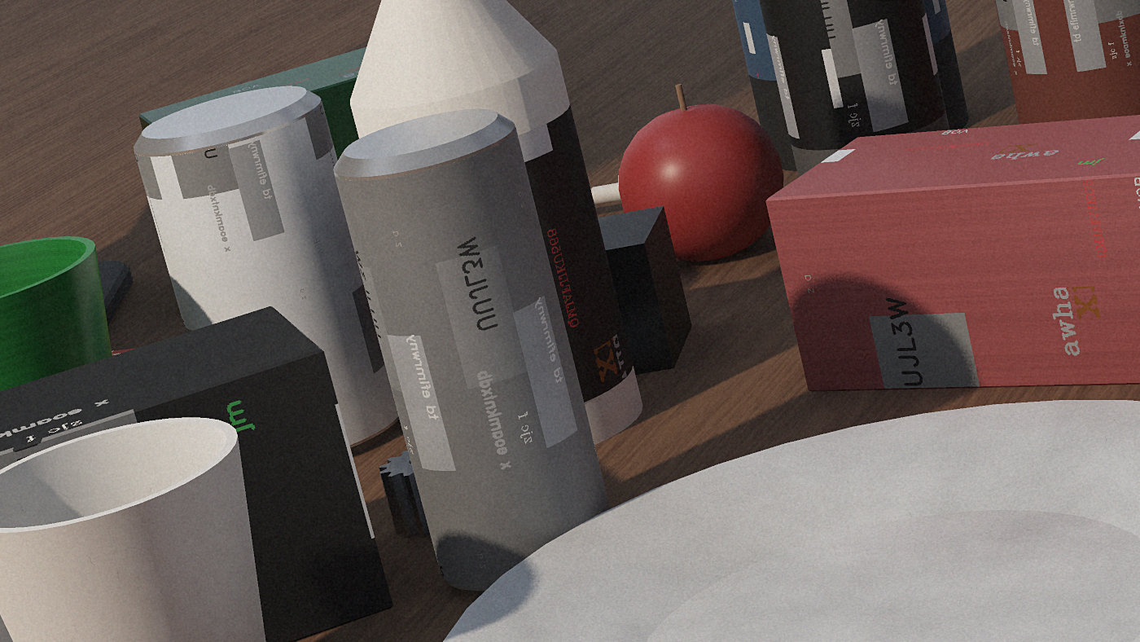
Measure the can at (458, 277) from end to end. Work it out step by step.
Actual span ≈ 12.9 cm
Endpoints: (416, 118), (532, 553)
Apparent span = √((532 − 416)² + (553 − 118)²) = 450 px
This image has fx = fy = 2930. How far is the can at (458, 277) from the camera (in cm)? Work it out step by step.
Distance = focal length × actual span / apparent span = 2930 × 12.9 / 450 = 84.0 cm
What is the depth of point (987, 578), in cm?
76.6
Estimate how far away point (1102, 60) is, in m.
1.081
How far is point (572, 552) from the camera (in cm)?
82.6
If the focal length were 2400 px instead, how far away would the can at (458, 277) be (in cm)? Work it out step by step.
Distance = focal length × actual span / apparent span = 2400 × 12.9 / 450 = 68.8 cm
